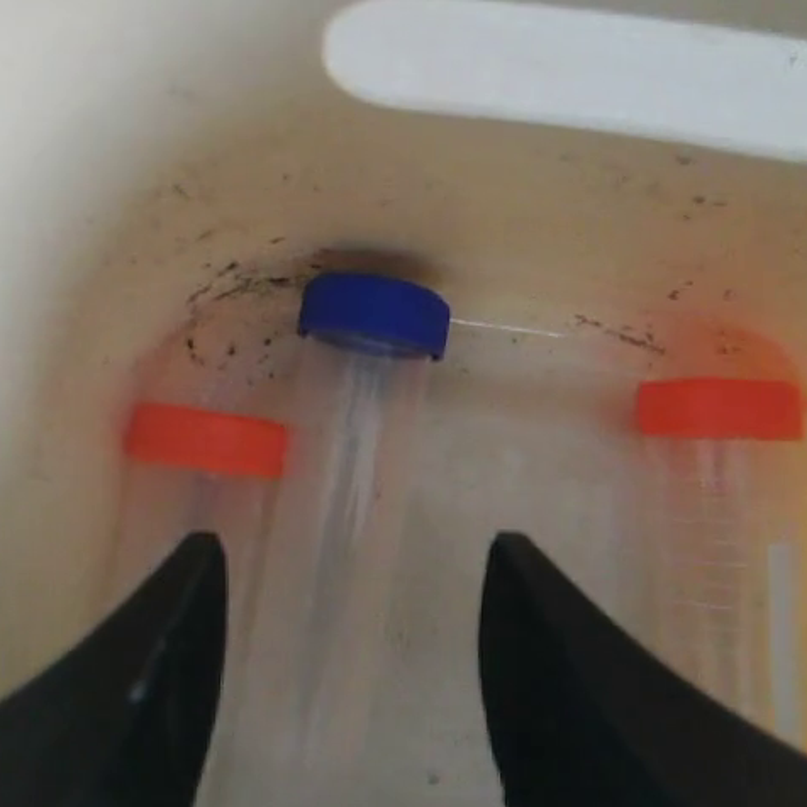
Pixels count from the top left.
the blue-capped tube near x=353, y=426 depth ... 19.9 centimetres
